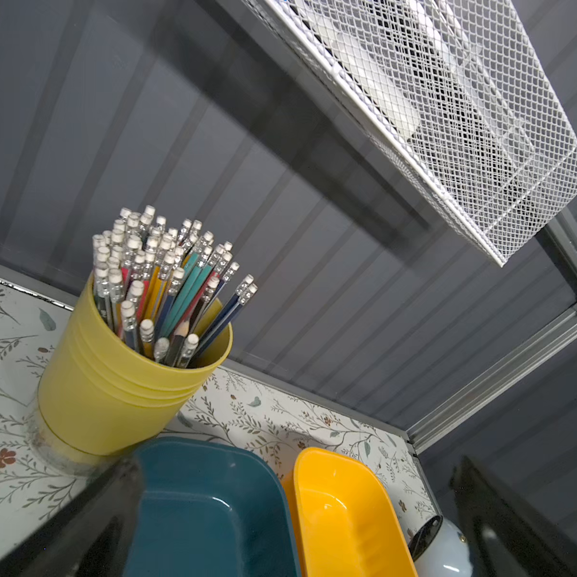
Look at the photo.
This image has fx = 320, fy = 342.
- my fingertips and the pencil cup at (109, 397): how far apart?
[A] 4.6 cm
[B] 9.1 cm
[C] 17.9 cm
[D] 35.4 cm
- [C]
